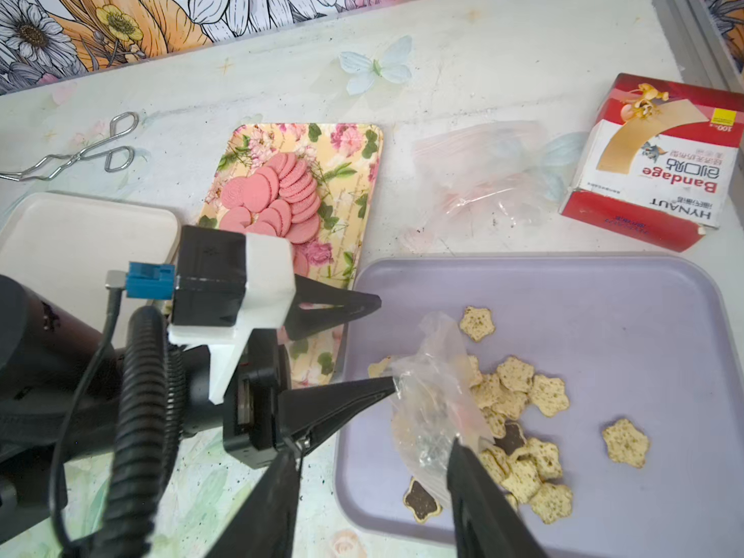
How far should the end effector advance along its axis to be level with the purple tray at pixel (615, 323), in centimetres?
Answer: approx. 18.1 centimetres
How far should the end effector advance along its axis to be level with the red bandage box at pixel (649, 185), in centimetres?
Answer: approx. 22.7 centimetres
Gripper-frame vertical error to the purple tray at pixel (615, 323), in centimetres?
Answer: 8.4 centimetres down
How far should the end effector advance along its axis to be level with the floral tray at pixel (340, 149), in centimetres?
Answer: approx. 37.2 centimetres
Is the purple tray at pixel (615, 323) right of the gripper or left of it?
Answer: right
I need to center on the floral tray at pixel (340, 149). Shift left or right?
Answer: left
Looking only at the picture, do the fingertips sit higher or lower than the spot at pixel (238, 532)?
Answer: higher
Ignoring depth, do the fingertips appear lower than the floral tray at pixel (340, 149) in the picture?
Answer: yes
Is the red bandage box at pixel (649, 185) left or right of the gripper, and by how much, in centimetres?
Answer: 23.1 centimetres right
